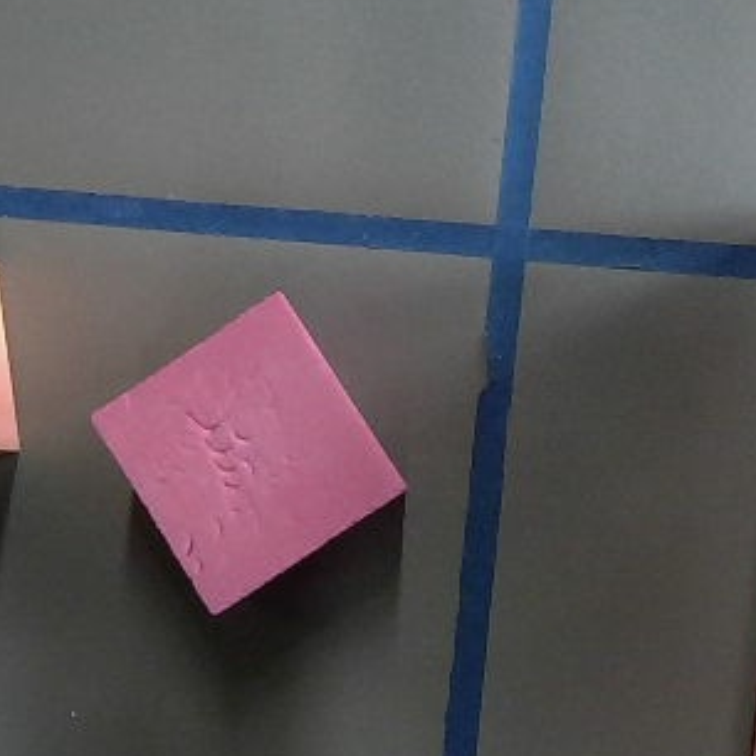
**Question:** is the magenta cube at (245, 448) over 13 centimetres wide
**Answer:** No.

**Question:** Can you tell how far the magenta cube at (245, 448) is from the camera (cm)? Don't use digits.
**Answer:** Twenty-nine centimetres.

